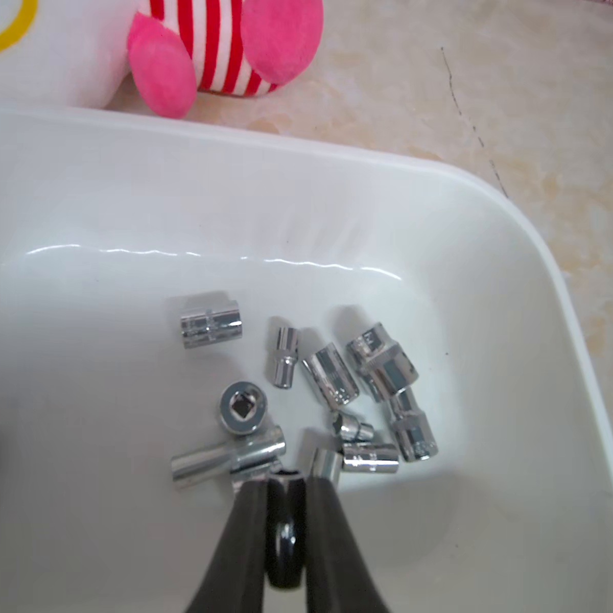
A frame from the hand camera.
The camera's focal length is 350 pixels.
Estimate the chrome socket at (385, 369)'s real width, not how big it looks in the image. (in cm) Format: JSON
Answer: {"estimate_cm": 2.2}
